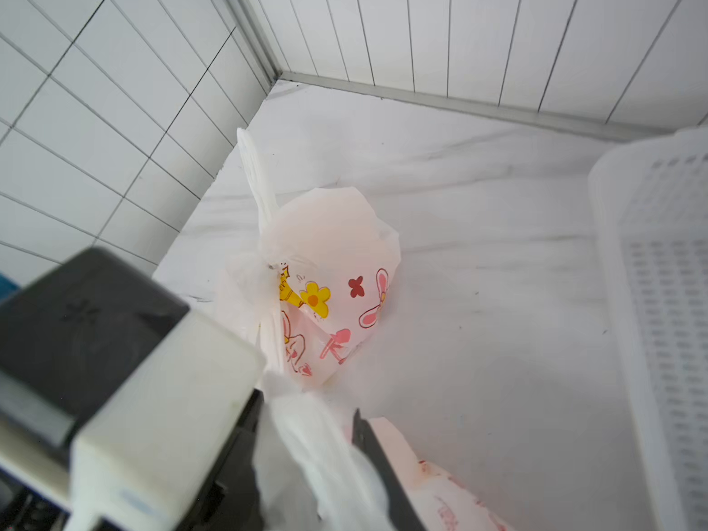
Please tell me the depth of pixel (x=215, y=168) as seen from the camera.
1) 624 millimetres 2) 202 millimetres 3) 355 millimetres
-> 1
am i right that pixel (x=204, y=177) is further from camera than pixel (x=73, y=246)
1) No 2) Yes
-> 2
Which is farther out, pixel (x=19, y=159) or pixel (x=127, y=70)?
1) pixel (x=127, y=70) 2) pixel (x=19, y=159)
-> 1
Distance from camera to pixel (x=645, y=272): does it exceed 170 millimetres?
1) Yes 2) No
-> 1
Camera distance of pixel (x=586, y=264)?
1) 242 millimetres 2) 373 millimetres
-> 2
